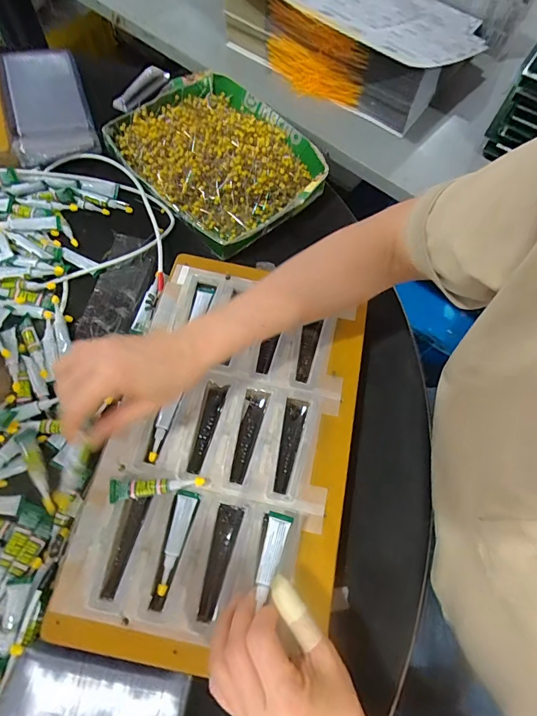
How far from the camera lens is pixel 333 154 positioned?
629 millimetres

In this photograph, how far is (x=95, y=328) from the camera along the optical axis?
473 millimetres

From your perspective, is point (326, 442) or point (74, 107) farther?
point (74, 107)

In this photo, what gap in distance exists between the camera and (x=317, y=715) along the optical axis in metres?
0.245

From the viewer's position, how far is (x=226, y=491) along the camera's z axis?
375 millimetres

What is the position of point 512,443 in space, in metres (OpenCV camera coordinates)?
(0.143, 0.050, 0.238)

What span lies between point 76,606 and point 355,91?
0.748 meters

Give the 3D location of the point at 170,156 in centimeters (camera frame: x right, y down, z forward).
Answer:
(-13.2, -27.1, 54.7)

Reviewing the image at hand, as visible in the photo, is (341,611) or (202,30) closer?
(341,611)

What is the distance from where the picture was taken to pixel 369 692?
0.353 meters

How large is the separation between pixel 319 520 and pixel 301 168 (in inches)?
18.05

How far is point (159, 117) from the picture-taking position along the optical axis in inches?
22.34

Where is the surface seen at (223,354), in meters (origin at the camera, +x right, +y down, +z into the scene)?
(-0.038, -0.003, 0.342)

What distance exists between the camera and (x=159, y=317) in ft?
1.446

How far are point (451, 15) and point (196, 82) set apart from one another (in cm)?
50.6

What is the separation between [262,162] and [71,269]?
0.931 ft

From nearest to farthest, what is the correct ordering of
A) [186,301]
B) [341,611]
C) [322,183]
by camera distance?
[341,611] → [186,301] → [322,183]

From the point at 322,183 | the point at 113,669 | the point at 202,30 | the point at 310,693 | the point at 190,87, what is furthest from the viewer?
the point at 202,30

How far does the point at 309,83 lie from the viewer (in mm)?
669

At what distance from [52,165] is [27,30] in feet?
2.666

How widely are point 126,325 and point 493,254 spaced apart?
1.256ft

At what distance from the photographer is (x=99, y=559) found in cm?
34.8

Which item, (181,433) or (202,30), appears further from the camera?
(202,30)
